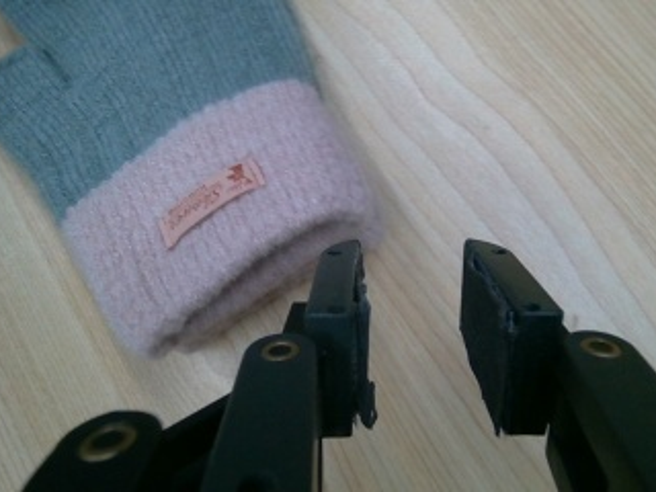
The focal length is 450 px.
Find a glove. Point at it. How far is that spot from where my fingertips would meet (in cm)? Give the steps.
Where the fingertips would meet: pixel (409, 271), depth ≈ 11.2 cm
Glove: pixel (150, 107), depth ≈ 15.4 cm
Forward = object depth - fingertip depth = 15.4 - 11.2 = 4.2 cm
Right of the fingertips ≈ -8.7 cm
Down from the fingertips ≈ -5.5 cm
Total distance = √(forward² + right² + down²) = √(4.2² + (-8.7)² + (-5.5)²) = 11.1 cm
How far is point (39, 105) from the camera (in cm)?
15.8
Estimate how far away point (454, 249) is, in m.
0.16
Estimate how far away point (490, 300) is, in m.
0.08
